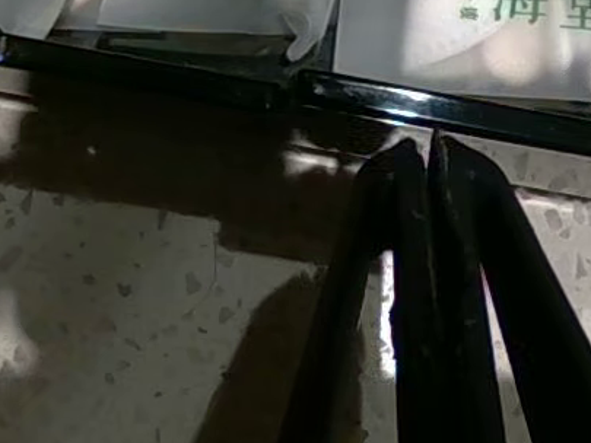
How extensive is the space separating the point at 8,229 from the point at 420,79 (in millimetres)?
77

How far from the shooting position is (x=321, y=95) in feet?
0.411

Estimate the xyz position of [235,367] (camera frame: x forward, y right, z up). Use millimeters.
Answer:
(171, -10, -26)

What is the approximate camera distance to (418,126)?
128 millimetres

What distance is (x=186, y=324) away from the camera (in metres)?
0.171

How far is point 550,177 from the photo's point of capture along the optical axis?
0.145 m

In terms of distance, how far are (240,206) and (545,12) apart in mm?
63

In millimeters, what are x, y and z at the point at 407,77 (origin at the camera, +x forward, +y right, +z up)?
(156, 19, 23)

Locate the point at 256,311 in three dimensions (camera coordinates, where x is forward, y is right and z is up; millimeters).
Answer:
(172, -7, -16)

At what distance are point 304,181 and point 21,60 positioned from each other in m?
0.062

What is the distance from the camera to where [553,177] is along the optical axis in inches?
5.71

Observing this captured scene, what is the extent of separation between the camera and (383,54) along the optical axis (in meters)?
0.156

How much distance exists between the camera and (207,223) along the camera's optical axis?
17.3 centimetres

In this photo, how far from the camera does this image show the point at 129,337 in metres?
0.170

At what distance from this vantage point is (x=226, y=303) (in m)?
0.172

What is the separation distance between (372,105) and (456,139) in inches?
0.49

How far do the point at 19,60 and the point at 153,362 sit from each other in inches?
2.52
